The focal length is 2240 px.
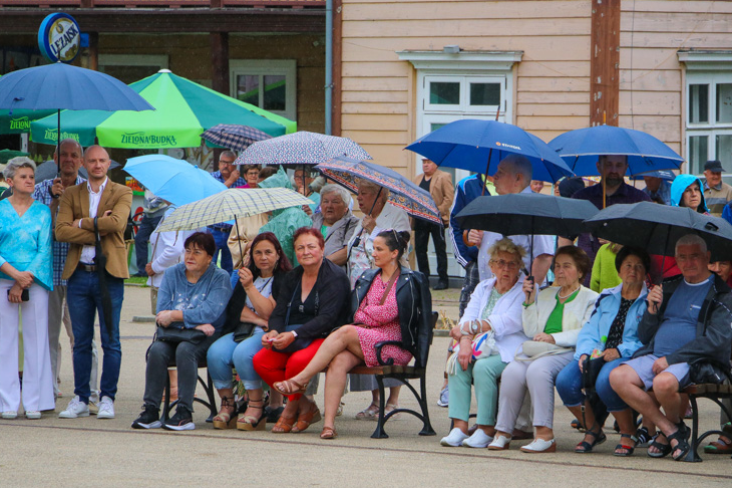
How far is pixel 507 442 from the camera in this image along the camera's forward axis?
14.3 meters

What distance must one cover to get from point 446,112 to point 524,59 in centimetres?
144

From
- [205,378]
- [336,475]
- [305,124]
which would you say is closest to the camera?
[336,475]

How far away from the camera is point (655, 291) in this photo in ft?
46.0

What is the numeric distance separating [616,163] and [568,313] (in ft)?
10.8

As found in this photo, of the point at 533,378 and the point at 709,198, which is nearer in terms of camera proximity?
the point at 533,378

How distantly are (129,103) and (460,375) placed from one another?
3366 millimetres

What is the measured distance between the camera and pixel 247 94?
4142 centimetres

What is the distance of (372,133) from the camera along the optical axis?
105 feet

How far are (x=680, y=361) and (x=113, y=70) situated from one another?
2989cm

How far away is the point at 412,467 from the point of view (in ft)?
42.6

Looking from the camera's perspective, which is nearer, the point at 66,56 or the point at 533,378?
the point at 533,378

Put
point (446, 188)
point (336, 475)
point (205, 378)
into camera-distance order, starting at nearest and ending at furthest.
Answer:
point (336, 475), point (205, 378), point (446, 188)

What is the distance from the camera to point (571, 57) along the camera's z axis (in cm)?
3027

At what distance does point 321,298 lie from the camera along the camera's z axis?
1550 centimetres

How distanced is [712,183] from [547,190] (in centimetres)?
516

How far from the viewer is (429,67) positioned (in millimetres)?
31355

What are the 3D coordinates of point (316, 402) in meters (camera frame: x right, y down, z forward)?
(-0.40, 1.27, 18.00)

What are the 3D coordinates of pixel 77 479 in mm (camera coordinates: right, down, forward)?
(-1552, 1266, 12079)

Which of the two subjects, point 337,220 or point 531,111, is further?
point 531,111

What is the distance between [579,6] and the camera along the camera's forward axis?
30.1 metres

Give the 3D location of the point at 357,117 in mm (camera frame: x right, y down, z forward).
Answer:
(-122, -1795, 31985)

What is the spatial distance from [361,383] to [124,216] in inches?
87.8
